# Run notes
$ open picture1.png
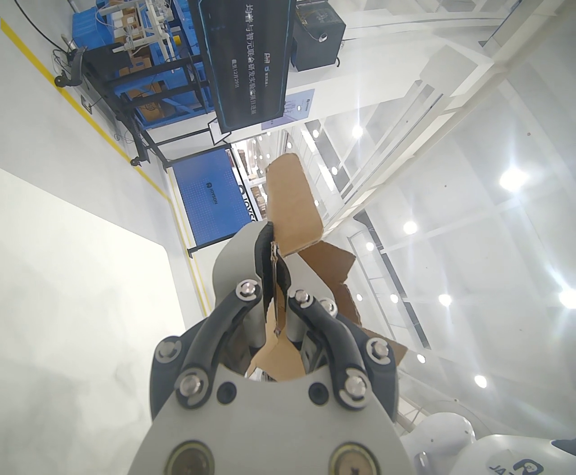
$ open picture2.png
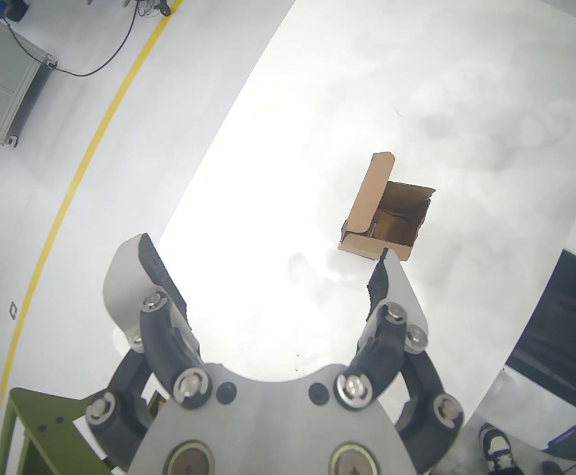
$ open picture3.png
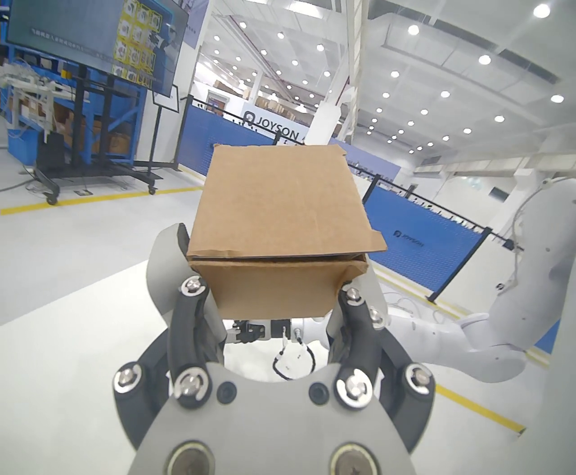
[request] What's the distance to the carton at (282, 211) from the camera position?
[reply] ~0.10 m
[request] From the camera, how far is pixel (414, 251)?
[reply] ~2.76 m
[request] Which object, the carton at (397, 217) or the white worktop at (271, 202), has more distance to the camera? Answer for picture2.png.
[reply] The white worktop
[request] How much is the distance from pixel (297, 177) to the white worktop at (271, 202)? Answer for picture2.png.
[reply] ~0.06 m
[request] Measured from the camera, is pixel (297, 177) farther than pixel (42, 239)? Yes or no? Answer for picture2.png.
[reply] No
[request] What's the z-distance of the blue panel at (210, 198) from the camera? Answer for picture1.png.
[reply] ~3.27 m
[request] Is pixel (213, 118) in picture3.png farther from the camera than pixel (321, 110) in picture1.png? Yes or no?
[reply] No
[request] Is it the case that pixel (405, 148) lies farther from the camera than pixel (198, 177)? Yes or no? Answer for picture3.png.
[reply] Yes
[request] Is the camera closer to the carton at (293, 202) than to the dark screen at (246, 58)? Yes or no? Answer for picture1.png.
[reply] Yes
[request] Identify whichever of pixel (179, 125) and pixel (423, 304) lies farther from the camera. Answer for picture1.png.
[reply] Pixel (423, 304)
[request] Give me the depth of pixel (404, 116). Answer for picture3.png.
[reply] ~5.45 m
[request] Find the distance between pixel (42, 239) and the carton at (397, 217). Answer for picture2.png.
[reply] ~2.30 m
